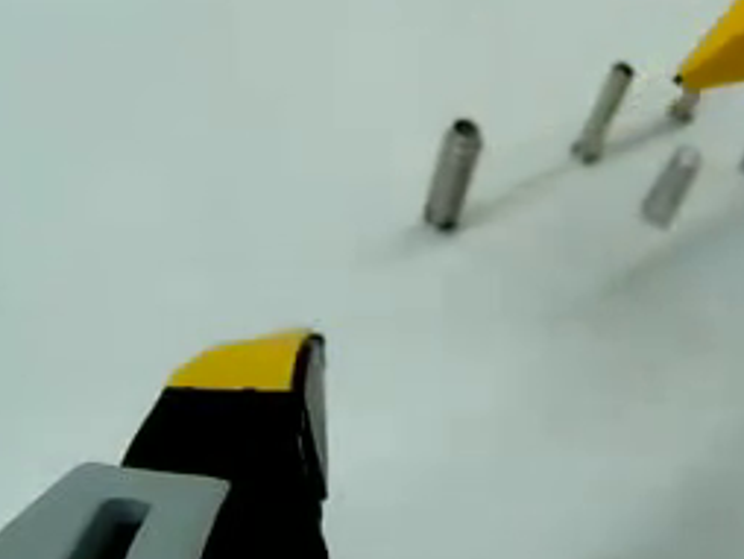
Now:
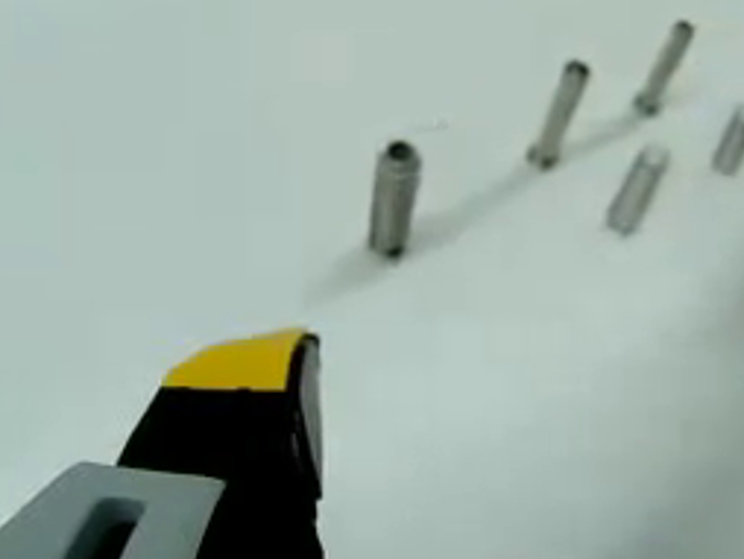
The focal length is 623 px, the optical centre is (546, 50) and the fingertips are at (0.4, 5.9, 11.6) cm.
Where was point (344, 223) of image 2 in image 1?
[400, 198]
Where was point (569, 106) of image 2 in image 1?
[612, 106]
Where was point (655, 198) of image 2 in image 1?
[687, 195]
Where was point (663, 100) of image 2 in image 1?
[696, 109]
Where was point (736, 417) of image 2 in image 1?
out of view
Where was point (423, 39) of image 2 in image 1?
[475, 38]
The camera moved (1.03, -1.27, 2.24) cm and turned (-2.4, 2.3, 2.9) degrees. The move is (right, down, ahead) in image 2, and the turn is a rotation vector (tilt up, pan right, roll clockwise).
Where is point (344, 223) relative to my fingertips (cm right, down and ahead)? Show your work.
Match in image 1: (400, 198)
Lens distortion: too large to triangulate
Depth by eye ≈ 23.6 cm
Right of the camera ≈ -8.2 cm
Down from the camera ≈ 7.0 cm
From the fingertips = (right, down, depth) − fingertips = (-8.2, 7.0, 23.6) − (0.4, 5.9, 11.6) = (-8.6, 1.1, 12.0) cm
Would the fingertips close on that exact spot? no
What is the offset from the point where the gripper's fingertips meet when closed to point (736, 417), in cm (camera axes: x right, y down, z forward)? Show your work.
Match in image 1: out of view, so can't triangulate
Depth by eye ≈ 20.8 cm
Right of the camera ≈ 7.5 cm
Down from the camera ≈ 14.6 cm
From the fingertips = (right, down, depth) − fingertips = (7.5, 14.6, 20.8) − (0.4, 5.9, 11.6) = (7.1, 8.7, 9.2) cm
Would the fingertips close on that exact spot? no
